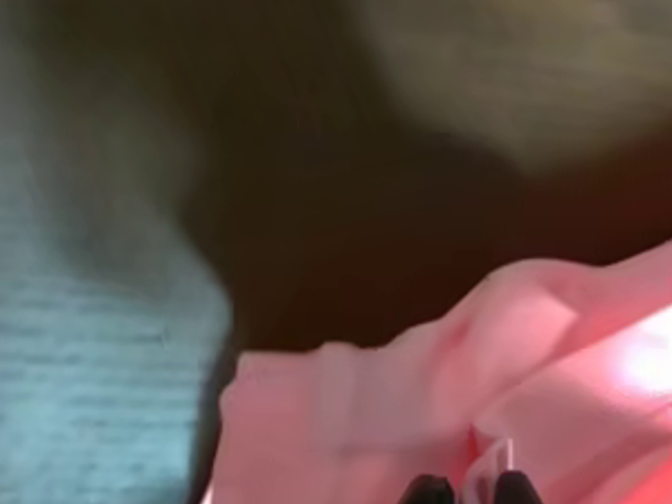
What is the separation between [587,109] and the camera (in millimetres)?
166

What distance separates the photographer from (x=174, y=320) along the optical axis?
0.520 feet

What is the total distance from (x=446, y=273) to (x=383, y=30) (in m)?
0.056

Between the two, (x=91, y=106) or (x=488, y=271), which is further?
(x=488, y=271)

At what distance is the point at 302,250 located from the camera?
0.160 metres

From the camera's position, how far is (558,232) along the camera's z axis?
17.2 centimetres

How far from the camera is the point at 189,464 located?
0.545 ft

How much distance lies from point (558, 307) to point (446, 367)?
2.6 centimetres

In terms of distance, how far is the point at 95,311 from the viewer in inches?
6.09

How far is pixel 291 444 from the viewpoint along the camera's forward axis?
0.508 ft

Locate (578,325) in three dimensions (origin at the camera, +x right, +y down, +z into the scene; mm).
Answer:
(49, 15, 142)

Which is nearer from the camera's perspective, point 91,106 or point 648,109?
point 91,106

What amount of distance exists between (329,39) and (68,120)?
0.052m

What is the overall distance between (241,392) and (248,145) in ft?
0.172

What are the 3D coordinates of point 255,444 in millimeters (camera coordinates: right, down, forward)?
(-16, 41, 159)

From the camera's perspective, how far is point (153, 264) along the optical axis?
6.10 inches

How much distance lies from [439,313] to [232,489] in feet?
0.193

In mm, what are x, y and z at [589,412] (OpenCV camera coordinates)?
(52, 33, 144)

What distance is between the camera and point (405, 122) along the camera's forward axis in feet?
0.520
